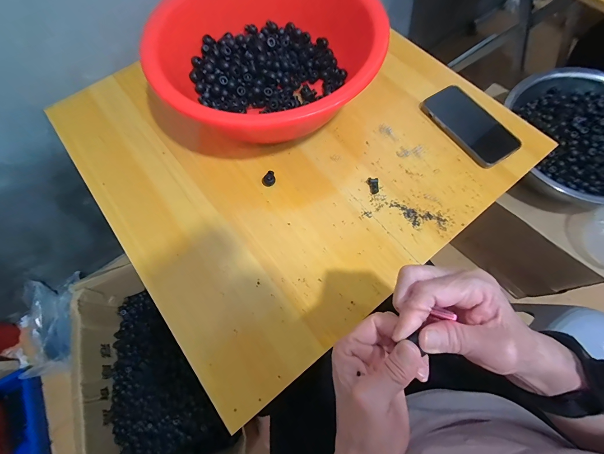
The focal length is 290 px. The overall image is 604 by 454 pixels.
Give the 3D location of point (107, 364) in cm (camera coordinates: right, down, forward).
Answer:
(-47.0, 33.2, 69.7)

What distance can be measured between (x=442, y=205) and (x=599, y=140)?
0.485 m

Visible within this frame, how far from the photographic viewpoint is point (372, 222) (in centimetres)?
40.0

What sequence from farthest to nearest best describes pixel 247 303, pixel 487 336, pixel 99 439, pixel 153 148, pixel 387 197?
1. pixel 99 439
2. pixel 153 148
3. pixel 387 197
4. pixel 247 303
5. pixel 487 336

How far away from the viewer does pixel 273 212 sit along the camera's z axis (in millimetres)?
413

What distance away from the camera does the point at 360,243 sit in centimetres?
39.1

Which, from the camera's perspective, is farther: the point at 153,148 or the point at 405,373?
the point at 153,148

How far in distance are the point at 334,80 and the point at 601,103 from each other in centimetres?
60.7

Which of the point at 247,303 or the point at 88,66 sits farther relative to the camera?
the point at 88,66

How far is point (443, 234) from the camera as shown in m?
0.389

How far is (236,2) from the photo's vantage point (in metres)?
0.481

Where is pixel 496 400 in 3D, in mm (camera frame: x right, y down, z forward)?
(220, 196, 326)

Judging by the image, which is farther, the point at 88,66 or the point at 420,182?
the point at 88,66

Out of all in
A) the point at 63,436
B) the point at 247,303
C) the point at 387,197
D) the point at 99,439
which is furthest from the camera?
the point at 63,436

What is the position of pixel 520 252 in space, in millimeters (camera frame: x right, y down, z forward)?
(510, 59, 672)

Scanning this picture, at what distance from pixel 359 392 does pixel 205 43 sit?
0.535 meters

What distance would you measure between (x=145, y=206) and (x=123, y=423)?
1.904 ft

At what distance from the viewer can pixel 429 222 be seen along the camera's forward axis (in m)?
0.397

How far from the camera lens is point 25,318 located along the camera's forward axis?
32.73 inches

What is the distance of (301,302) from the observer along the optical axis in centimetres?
36.4

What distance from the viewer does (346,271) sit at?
1.238ft

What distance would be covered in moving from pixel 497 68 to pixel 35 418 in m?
1.650

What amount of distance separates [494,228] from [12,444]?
1.329m
